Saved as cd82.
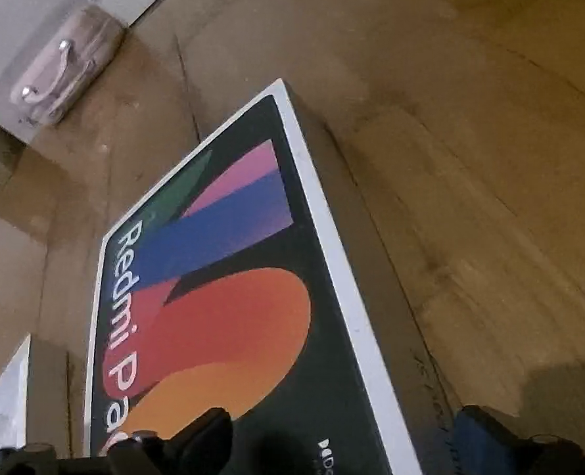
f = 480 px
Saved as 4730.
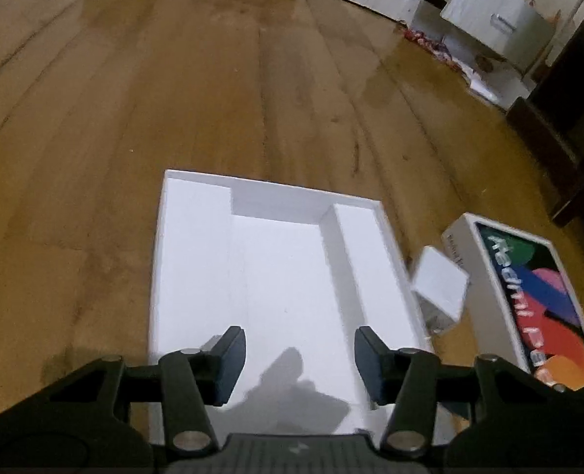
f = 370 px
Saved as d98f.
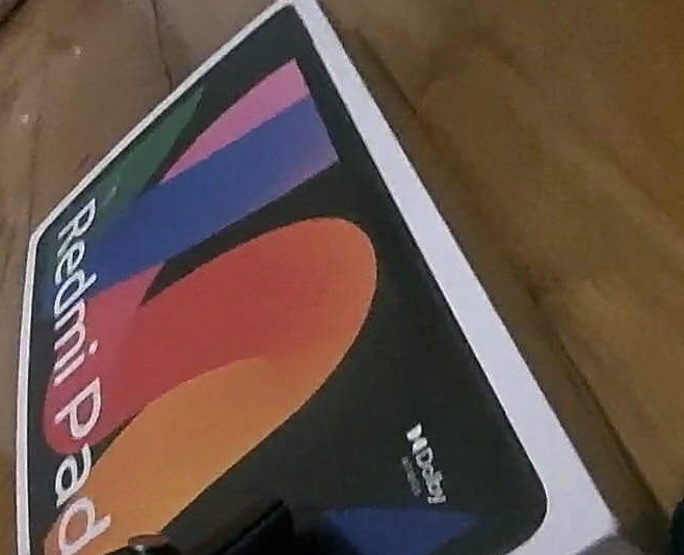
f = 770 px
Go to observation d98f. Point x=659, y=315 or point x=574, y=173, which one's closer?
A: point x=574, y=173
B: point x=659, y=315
B
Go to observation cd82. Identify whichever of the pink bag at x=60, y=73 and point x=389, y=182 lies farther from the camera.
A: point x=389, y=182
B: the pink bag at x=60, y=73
B
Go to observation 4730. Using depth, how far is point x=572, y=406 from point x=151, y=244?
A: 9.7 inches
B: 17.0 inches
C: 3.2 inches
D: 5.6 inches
A
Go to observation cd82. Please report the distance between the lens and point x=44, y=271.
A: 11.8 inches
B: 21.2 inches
B
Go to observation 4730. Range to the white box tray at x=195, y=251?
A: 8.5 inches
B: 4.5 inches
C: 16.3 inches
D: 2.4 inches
A
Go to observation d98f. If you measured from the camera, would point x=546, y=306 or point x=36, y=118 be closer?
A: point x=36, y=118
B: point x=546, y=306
B
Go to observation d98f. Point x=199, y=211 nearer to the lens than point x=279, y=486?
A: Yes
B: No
B
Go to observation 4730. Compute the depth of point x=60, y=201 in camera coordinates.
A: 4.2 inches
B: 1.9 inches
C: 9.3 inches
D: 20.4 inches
C
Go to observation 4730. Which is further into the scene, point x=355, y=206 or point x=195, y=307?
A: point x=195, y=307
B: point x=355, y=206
B
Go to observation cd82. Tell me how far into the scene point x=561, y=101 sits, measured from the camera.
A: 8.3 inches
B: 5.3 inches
A
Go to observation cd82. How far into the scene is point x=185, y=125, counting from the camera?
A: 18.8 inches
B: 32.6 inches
A
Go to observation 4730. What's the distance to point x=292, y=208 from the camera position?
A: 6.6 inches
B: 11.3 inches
B
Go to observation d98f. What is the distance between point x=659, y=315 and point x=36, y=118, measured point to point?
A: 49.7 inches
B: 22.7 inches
B
